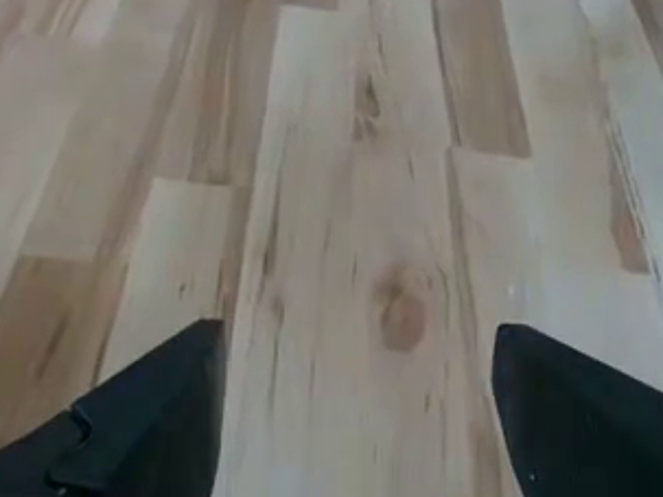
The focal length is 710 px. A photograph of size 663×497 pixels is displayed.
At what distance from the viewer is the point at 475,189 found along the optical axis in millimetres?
333

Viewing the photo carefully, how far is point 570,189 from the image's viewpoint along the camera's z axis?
34.1cm

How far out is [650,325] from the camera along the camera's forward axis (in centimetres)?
29.7

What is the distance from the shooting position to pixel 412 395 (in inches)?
10.32

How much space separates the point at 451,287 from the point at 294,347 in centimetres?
7.2

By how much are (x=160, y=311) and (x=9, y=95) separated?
145 millimetres

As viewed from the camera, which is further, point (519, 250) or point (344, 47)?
point (344, 47)

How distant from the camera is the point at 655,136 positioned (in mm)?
375

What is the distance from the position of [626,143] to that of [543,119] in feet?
0.143

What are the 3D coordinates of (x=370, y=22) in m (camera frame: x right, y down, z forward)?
(0.022, -0.129, 0.405)

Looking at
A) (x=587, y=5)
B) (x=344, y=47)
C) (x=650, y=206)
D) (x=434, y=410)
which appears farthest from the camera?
(x=587, y=5)

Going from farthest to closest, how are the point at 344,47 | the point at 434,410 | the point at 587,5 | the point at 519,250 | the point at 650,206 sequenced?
the point at 587,5
the point at 344,47
the point at 650,206
the point at 519,250
the point at 434,410

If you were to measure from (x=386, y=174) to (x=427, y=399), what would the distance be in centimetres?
11.4

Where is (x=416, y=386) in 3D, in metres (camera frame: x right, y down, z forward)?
(0.031, 0.051, 0.265)

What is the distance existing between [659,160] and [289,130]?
0.616ft

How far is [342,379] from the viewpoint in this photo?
0.860 ft

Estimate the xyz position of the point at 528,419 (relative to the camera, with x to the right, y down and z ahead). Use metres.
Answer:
(0.026, 0.023, 0.095)

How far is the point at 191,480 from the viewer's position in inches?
3.32

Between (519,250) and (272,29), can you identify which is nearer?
(519,250)

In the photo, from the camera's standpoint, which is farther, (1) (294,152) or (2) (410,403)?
(1) (294,152)

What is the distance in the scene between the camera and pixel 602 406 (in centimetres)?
7.9

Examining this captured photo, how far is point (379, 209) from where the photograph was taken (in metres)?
0.317

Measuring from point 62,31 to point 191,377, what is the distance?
334 millimetres
